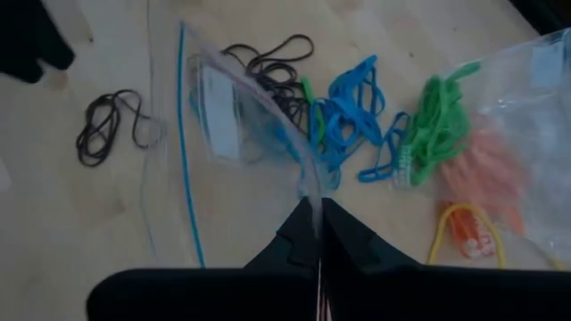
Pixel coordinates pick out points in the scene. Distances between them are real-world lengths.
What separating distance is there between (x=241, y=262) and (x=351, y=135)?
165 mm

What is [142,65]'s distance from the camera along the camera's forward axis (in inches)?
12.59

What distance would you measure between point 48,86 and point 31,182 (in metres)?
0.11

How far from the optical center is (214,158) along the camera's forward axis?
0.30 metres

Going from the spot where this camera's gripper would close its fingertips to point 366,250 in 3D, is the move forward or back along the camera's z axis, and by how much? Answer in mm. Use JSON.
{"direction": "back", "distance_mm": 44}

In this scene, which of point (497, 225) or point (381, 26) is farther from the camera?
point (381, 26)

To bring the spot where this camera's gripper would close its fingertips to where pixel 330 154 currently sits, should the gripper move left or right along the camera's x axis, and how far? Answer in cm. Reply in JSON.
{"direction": "right", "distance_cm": 3.2}

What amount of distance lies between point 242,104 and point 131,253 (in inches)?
7.15

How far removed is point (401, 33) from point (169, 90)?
10.92 inches

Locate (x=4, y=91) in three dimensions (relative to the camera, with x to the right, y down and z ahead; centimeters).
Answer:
(-30.0, -7.6, 30.5)

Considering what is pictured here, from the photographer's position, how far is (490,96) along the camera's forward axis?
27.2cm

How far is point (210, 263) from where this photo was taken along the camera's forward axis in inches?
10.62

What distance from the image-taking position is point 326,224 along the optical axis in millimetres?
83

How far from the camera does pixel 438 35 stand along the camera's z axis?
348 mm

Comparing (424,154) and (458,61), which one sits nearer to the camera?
(424,154)

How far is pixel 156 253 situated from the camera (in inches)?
10.62

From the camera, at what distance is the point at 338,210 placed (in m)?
0.09

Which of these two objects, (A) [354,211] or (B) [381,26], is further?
(B) [381,26]

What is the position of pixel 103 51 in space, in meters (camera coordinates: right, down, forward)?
(-0.207, -0.125, 0.322)

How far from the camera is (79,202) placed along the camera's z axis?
27.8 cm

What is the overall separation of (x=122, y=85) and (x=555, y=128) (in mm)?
462

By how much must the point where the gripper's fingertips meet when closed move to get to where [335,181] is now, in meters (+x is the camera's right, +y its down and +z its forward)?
(0.037, 0.001, 0.184)

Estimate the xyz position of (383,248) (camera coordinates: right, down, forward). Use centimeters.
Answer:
(2.2, 2.0, 6.6)

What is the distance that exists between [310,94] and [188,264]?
207mm

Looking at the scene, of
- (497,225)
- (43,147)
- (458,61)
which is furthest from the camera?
(458,61)

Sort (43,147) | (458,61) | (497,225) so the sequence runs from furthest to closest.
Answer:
(458,61) > (43,147) > (497,225)

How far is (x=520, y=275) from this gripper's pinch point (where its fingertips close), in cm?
7.7
